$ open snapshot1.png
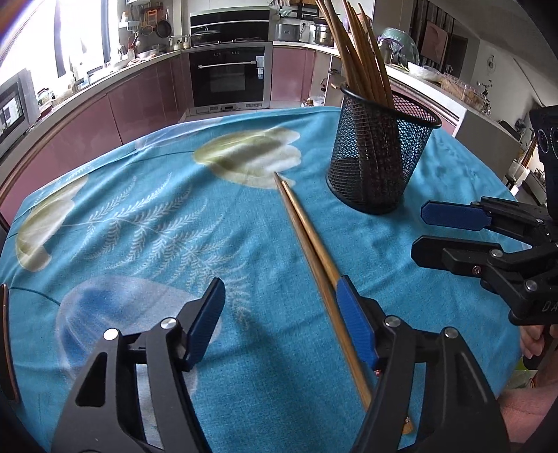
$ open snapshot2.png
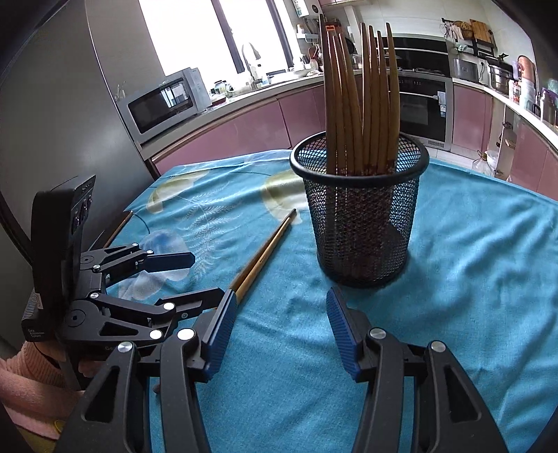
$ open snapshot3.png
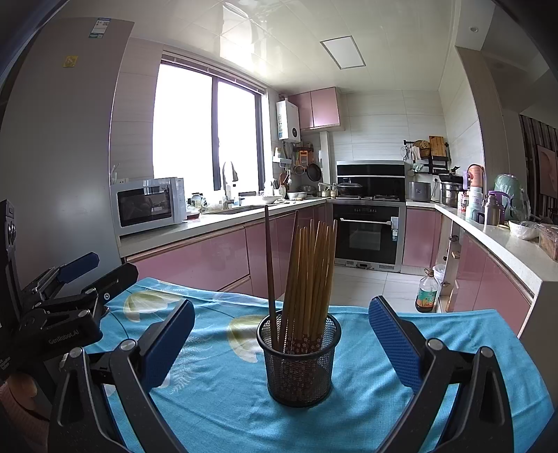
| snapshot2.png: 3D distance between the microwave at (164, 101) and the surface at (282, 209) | 35.7 inches |
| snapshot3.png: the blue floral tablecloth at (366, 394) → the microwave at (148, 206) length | 43.1 inches |
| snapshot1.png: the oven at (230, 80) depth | 71.6 inches |
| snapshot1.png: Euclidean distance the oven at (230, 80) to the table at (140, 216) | 89.1 inches |
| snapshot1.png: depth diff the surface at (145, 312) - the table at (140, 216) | -1.9 inches |
